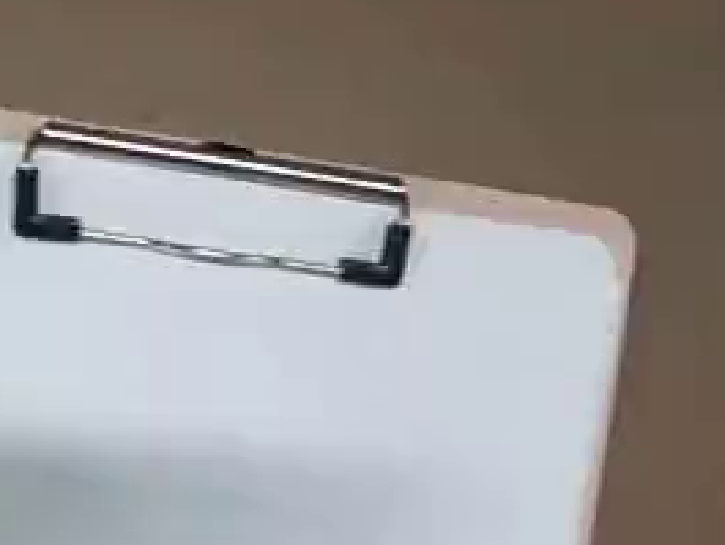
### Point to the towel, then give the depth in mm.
I can't see the towel here.

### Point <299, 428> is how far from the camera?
I'd say 261 mm.

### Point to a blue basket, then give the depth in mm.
I'd need a view that shows the blue basket, and this one doesn't.

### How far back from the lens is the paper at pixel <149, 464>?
That's 251 mm.

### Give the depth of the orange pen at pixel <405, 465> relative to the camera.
I don't see an orange pen.

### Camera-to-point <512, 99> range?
That's 284 mm.

